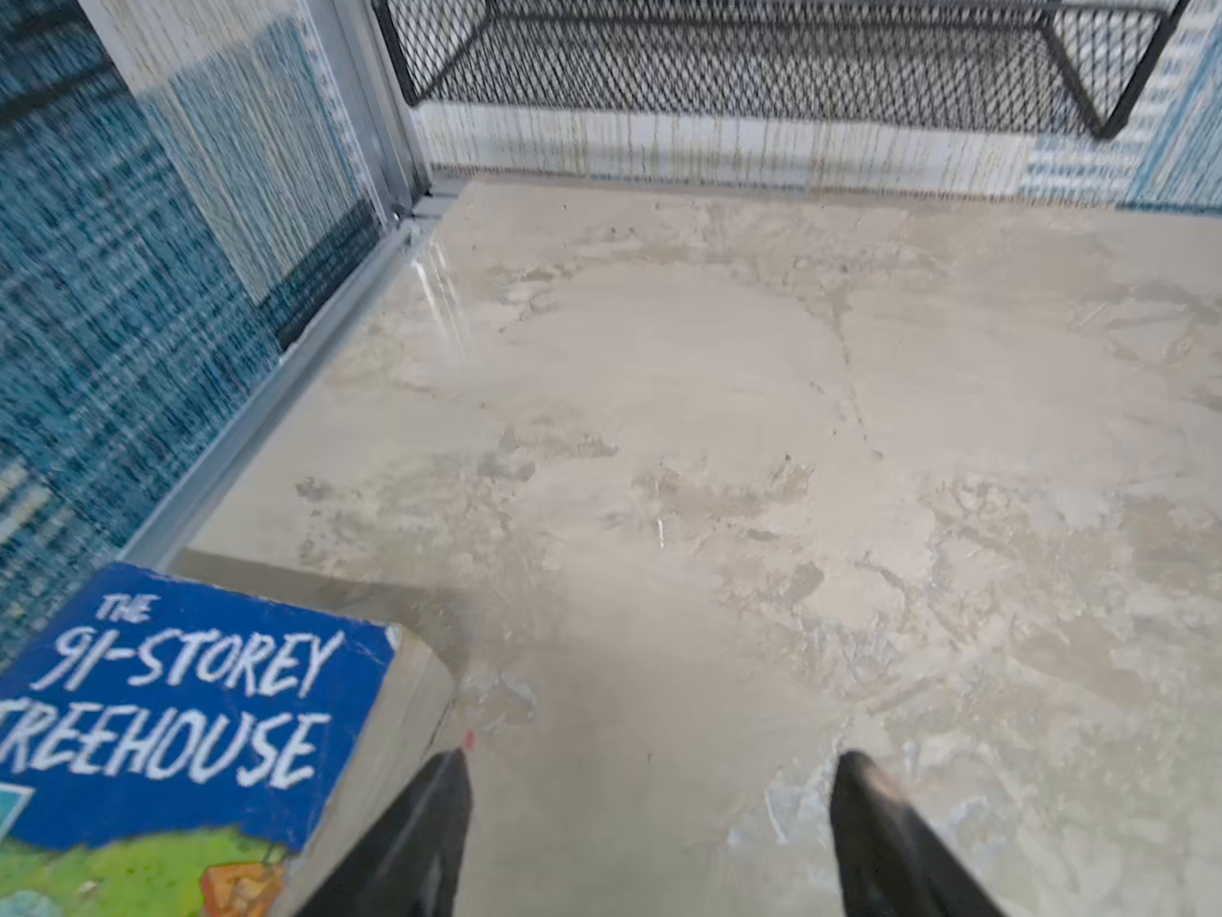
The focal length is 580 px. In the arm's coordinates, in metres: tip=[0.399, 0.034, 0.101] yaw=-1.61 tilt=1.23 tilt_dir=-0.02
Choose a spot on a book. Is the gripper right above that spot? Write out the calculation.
Book: at (94, 849)
Spot straight below the gripper: (654, 891)
Error right in the image ≈ -0.135 m
Error up in the image ≈ 0.005 m
Image right, in the arm's axes = (cos(yaw), sin(yaw)) = (cos(-1.61), sin(-1.61)) = (-0.039, -0.999)
Image up, in the arm's axes = (-sin(yaw), cos(yaw)) = (0.999, -0.039)
Move = error right × image right + error up × image up = -0.135 × (-0.039, -0.999) + 0.005 × (0.999, -0.039) = (0.010, 0.135) m
Goal = tip + move = (0.399, 0.034) + (0.010, 0.135) = (0.409, 0.169) m
Distance to move = √(0.010² + 0.135²) = 0.135 m
Lined up (within 0.02 m)? 0.135 ≥ 0.02, so no
